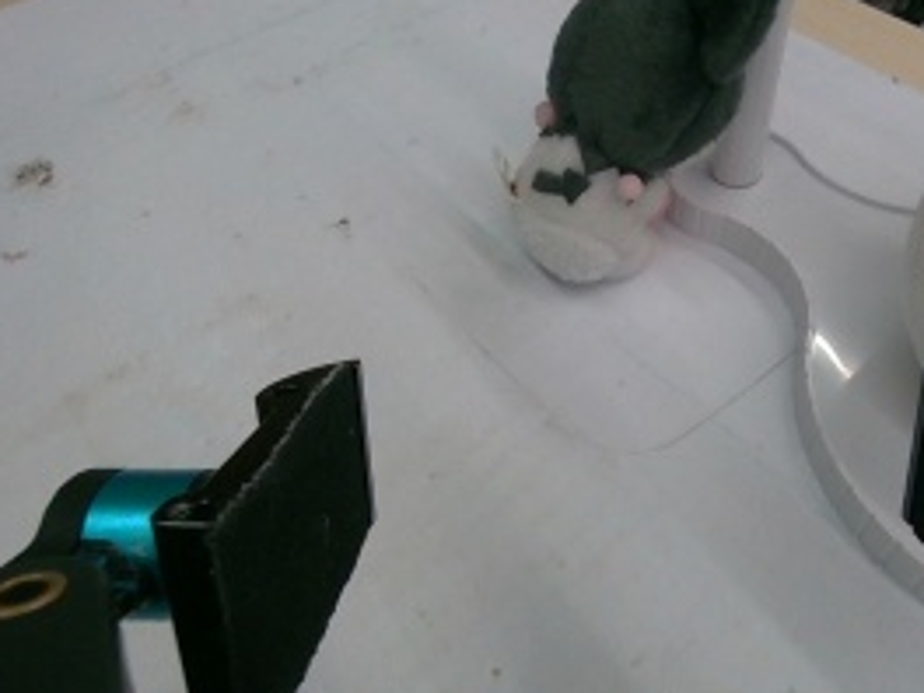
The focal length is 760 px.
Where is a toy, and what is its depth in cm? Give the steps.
Position in the image: (659, 36)
Endpoints: (550, 61), (717, 136)
Apparent span = sqrt((717 - 550)^2 + (136 - 61)^2) = 183 px
Actual span: about 5.7 cm
Distance from the camera = focal length * actual span / apparent span = 760 * 5.7 / 183 = 23.7 cm
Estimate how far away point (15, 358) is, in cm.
27.6
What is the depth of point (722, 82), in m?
0.22
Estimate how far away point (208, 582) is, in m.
0.07
